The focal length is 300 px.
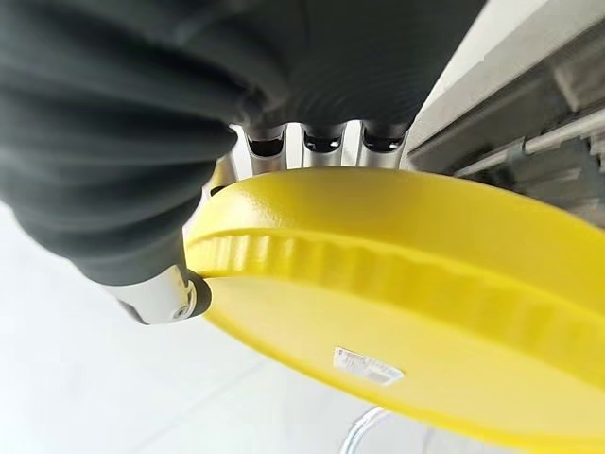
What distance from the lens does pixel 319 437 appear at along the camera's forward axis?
48.7cm

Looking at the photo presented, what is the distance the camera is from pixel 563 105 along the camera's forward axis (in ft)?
0.57

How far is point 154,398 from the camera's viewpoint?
0.46m

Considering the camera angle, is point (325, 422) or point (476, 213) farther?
point (325, 422)

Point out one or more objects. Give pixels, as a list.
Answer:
- plate (397, 303)

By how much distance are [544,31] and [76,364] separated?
622 mm

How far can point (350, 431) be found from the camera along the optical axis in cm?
48.8

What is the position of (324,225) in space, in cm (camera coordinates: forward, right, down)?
(7.8, 0.9, -0.4)

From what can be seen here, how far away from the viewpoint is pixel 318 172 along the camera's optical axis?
0.09 metres

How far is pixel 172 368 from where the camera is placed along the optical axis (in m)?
0.47

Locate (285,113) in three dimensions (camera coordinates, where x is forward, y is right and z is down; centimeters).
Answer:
(8.3, -0.1, -3.6)

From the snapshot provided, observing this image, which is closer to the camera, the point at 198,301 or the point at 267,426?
the point at 198,301

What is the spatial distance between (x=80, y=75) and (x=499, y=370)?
0.16 metres

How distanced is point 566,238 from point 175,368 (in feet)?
1.67

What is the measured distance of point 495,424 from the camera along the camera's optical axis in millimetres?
192

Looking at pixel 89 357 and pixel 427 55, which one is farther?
pixel 89 357

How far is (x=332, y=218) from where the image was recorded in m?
0.08
